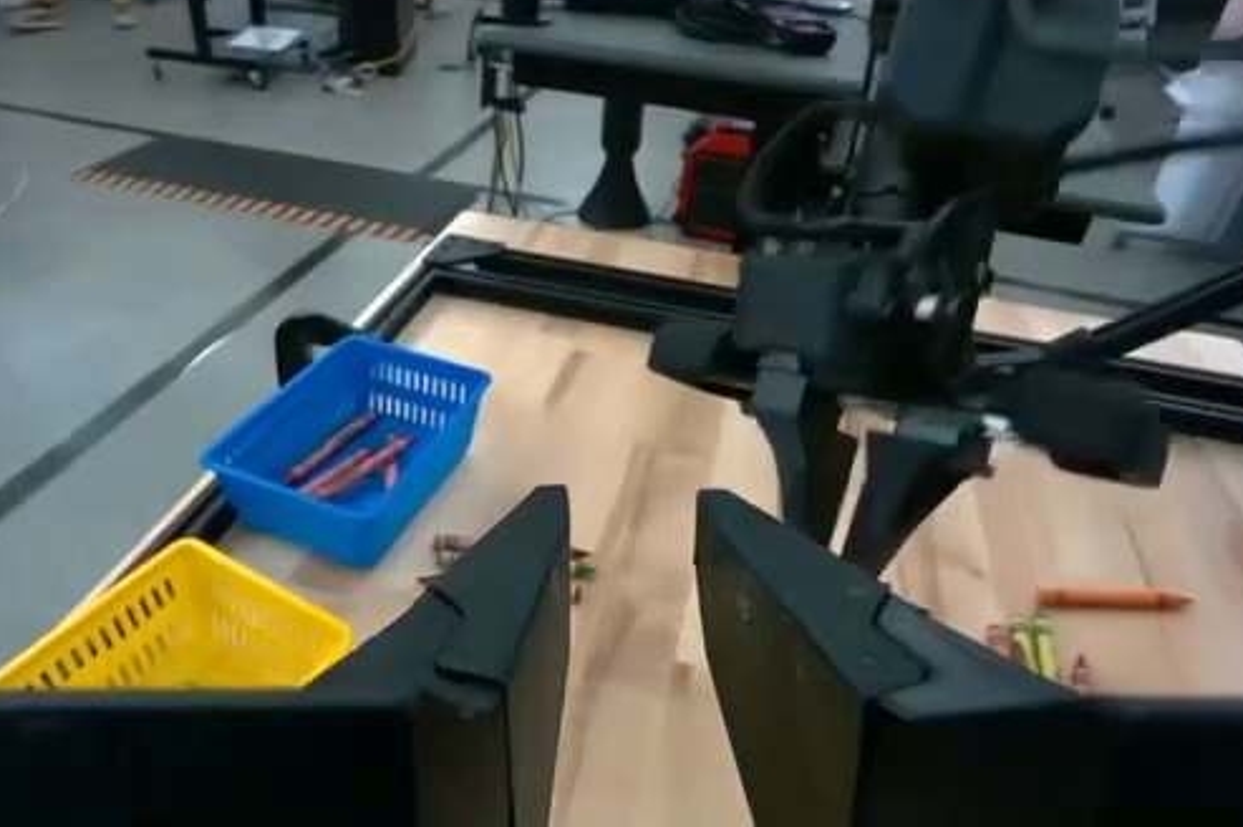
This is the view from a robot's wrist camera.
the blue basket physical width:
15 cm
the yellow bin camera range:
41 cm
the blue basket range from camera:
57 cm
